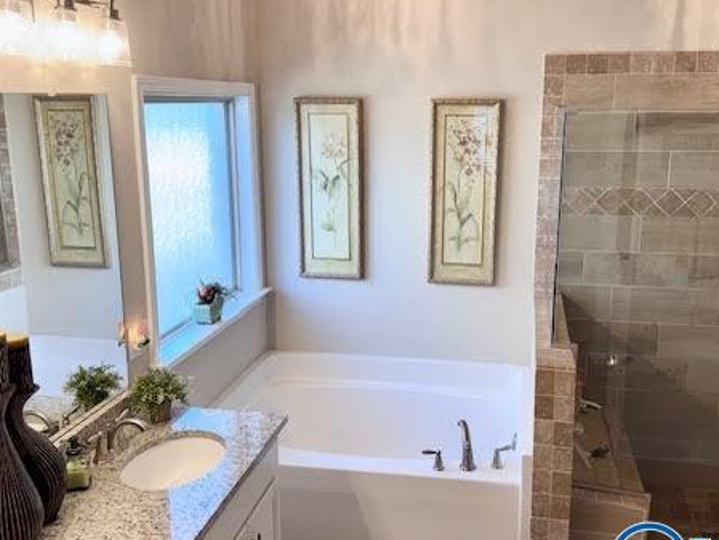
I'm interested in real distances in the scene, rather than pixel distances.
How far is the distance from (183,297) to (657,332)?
8.05 ft

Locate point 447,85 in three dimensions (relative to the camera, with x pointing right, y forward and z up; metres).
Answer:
(0.46, 3.50, 0.96)

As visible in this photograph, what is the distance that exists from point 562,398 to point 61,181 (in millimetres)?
1898

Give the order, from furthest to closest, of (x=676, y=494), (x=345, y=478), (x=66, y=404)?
(x=676, y=494) → (x=345, y=478) → (x=66, y=404)

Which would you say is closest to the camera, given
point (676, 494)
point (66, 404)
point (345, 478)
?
point (66, 404)

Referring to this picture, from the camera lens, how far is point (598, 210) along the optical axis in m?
3.49

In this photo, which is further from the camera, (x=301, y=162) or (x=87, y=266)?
(x=301, y=162)

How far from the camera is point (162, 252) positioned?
3.17m

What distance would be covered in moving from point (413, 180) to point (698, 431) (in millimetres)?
2026

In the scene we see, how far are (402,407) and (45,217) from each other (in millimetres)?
2218

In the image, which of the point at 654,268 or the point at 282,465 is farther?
the point at 654,268

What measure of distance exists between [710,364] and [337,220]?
84.3 inches

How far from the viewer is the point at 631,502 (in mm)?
2817

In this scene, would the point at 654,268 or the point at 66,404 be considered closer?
the point at 66,404

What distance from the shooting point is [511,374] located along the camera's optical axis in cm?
367

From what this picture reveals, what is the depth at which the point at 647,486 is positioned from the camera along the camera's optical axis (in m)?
3.37

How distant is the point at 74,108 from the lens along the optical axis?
223 cm

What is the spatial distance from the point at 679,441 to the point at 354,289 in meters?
1.94

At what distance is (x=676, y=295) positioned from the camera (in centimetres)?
351

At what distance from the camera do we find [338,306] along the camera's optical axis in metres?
3.93

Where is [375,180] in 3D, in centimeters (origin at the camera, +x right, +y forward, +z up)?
(9, 370, 49)

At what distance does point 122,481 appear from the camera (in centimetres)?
213

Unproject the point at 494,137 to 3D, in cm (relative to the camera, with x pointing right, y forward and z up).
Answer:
(69, 345, 68)
